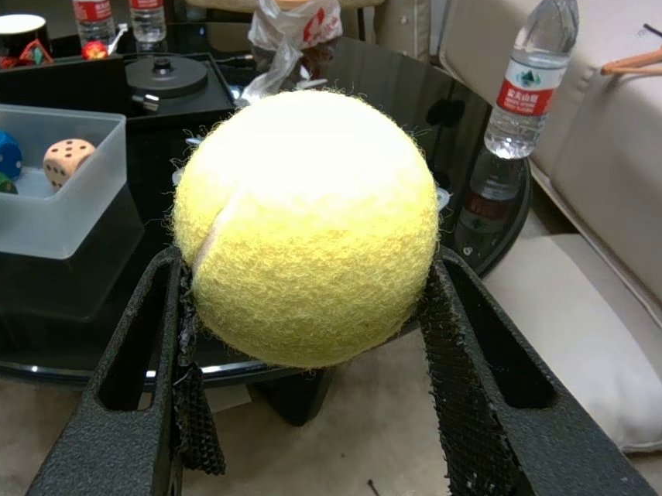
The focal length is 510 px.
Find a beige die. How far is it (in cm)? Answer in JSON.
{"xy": [66, 154], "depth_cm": 54.1}
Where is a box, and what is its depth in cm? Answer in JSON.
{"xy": [32, 221], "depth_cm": 45.7}
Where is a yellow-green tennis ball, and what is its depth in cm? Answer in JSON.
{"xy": [304, 210], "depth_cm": 9.0}
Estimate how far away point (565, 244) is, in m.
0.957
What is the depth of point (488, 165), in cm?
63.9
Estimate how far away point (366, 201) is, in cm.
9.1
